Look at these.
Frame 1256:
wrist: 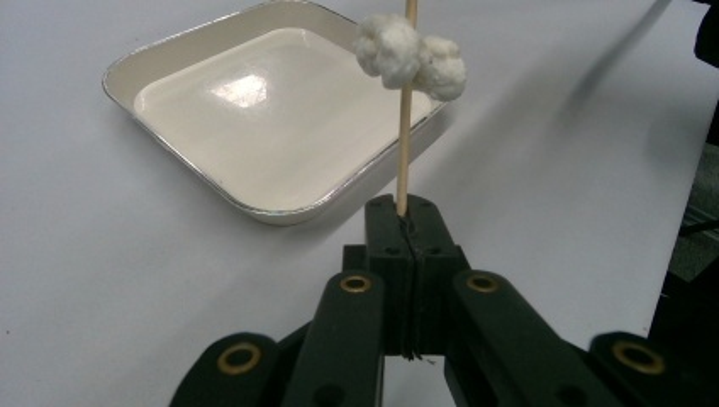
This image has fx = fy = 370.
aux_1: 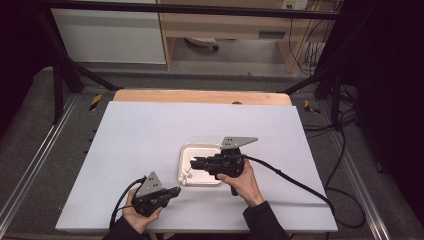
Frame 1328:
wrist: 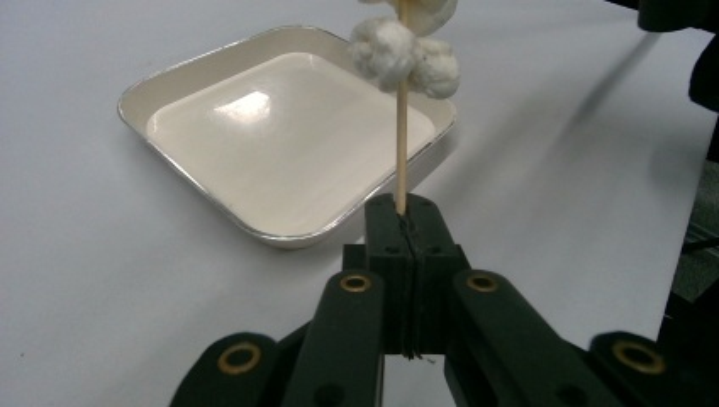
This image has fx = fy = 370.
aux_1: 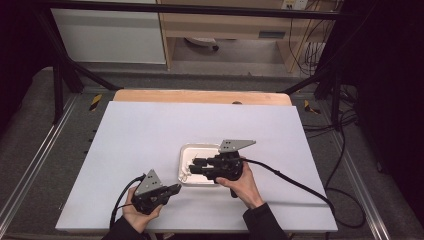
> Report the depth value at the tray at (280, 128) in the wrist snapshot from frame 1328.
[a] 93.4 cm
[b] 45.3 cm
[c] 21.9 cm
[c] 21.9 cm
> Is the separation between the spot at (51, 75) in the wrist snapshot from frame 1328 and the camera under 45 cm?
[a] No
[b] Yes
[b] Yes
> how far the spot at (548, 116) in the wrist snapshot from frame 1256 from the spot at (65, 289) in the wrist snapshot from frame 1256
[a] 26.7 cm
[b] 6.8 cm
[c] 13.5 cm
[a] 26.7 cm
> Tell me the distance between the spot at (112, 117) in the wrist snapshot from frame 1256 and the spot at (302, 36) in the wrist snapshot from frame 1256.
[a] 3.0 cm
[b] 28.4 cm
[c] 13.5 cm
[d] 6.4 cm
[c] 13.5 cm
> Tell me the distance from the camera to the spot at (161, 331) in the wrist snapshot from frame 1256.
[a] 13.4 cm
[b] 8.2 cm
[a] 13.4 cm
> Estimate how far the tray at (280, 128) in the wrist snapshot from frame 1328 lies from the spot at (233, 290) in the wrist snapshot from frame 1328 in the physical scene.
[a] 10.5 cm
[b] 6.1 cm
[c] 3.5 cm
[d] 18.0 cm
[a] 10.5 cm
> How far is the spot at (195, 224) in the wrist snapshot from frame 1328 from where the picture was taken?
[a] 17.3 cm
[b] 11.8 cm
[a] 17.3 cm
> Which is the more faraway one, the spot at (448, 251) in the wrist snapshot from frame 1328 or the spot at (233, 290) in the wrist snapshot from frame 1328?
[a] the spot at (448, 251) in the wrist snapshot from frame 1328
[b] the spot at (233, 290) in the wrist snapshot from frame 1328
[b] the spot at (233, 290) in the wrist snapshot from frame 1328
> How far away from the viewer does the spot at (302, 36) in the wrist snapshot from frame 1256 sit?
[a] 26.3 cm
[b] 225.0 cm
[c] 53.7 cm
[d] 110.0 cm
[a] 26.3 cm
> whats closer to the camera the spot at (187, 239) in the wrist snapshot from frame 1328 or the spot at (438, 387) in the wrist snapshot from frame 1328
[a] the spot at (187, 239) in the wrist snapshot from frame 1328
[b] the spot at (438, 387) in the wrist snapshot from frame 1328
[b] the spot at (438, 387) in the wrist snapshot from frame 1328
